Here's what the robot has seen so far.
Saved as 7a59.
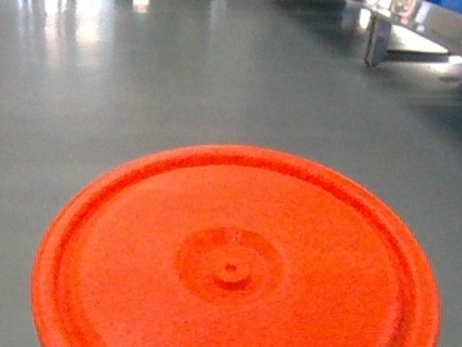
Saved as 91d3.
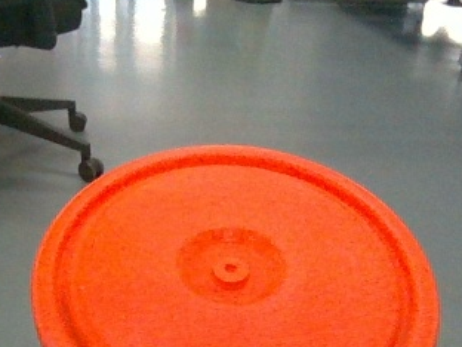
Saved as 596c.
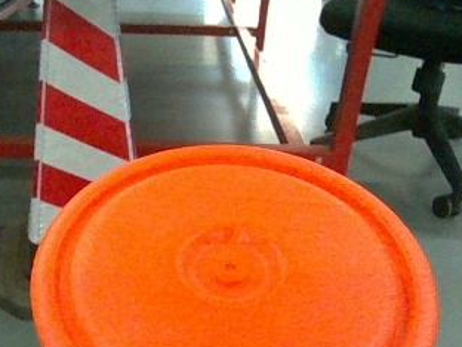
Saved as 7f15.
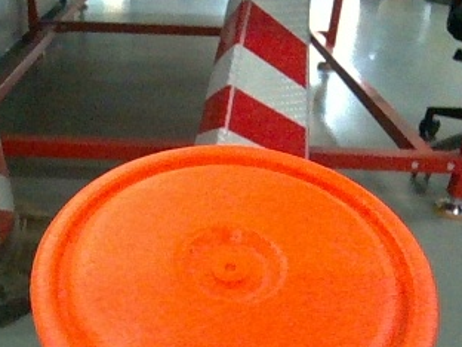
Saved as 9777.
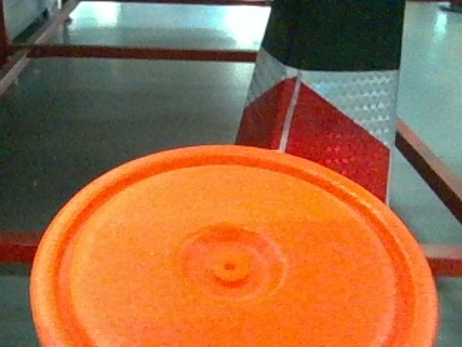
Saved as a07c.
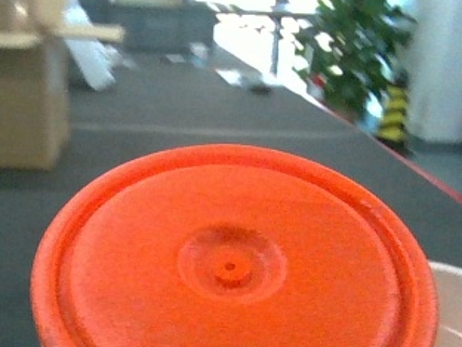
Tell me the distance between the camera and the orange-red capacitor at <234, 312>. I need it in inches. 2.6
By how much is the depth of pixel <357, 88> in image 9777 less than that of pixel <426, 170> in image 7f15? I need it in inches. 34.0
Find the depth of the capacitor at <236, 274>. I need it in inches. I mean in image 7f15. 2.7
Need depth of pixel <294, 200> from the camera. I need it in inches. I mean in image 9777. 2.9
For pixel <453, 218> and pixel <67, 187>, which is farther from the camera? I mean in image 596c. pixel <453, 218>
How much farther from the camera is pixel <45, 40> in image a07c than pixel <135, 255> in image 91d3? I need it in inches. 38.7
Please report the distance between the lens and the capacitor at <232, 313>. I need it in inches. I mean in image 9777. 2.5
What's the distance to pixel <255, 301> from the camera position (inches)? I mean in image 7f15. 2.6
